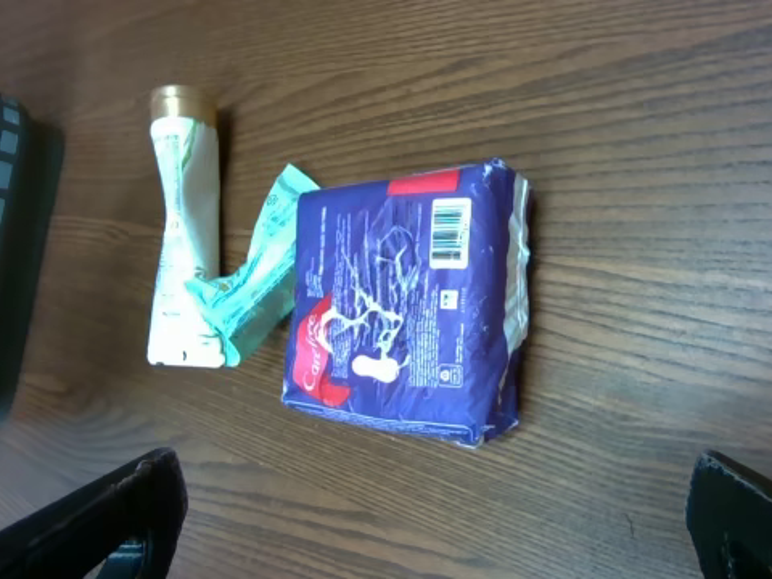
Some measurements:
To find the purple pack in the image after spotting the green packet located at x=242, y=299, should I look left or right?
right
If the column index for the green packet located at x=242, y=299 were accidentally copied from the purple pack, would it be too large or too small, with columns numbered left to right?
too large
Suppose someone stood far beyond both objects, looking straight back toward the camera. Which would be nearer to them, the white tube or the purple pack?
the white tube
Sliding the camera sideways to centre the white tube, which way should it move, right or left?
left
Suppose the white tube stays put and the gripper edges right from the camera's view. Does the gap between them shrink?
no
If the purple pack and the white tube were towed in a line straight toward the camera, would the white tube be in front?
no
